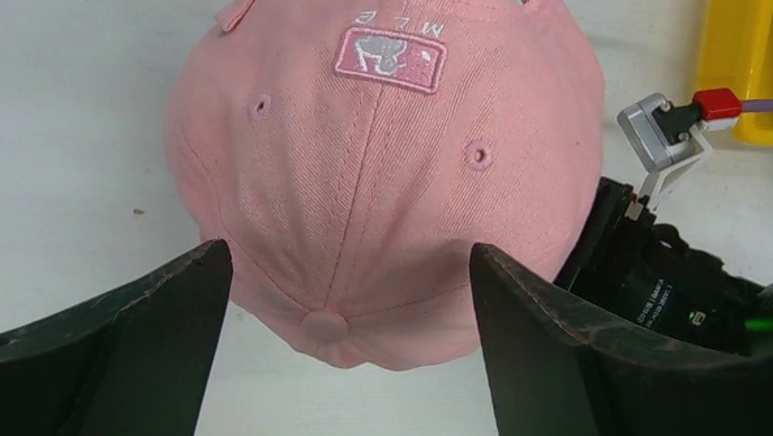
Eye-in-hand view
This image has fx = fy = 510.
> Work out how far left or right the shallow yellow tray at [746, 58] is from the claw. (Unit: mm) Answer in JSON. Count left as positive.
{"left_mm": -279}
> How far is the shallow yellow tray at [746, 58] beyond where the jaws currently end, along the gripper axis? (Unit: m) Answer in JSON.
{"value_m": 0.23}
